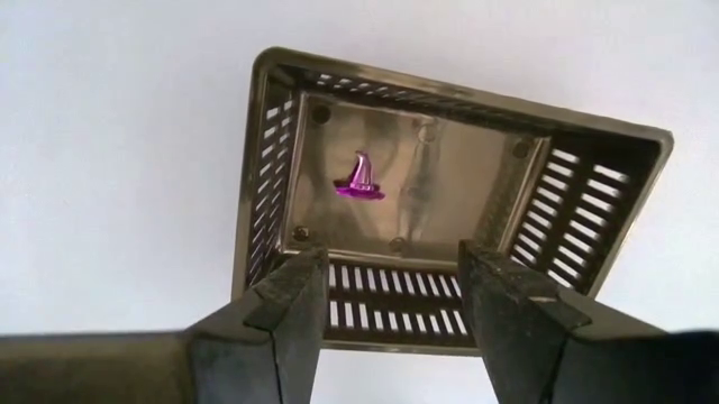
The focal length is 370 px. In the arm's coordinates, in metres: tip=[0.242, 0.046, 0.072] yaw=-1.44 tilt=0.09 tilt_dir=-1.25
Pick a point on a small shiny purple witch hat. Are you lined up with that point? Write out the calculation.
Small shiny purple witch hat: at (357, 186)
Where the gripper would land: (368, 194)
Error right in the picture ~ -0.006 m
Error up in the picture ~ 0.003 m
Picture right, in the arm's axes = (cos(yaw), sin(yaw)) = (cos(-1.44), sin(-1.44)) = (0.130, -0.991)
Picture up, in the arm's axes = (-sin(yaw), cos(yaw)) = (0.991, 0.130)
Move = error right * picture right + error up * picture up = -0.006 * (0.130, -0.991) + 0.003 * (0.991, 0.130) = (0.002, 0.006) m
New position = tip + move = (0.242, 0.046) + (0.002, 0.006) = (0.244, 0.052) m
Distance to move = sqrt(0.002**2 + 0.006**2) = 0.006 m
Lined up (within 0.02 m)? 0.006 < 0.02, so yes
